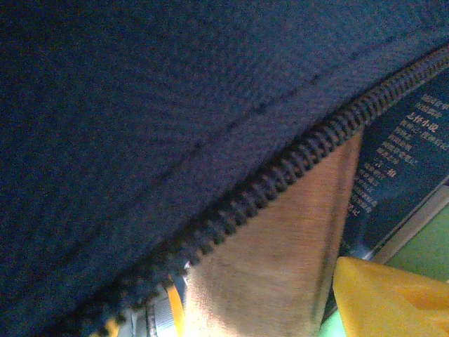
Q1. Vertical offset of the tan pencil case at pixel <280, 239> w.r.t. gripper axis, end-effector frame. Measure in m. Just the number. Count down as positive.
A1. -0.011

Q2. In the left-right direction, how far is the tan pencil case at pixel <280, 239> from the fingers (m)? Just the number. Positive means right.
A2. 0.017

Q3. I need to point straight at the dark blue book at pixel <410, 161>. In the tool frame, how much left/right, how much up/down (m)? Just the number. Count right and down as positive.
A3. [0.061, -0.034]

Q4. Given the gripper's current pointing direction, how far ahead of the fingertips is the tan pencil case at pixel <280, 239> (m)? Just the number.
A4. 0.005

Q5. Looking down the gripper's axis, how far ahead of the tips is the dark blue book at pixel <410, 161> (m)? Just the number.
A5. 0.017

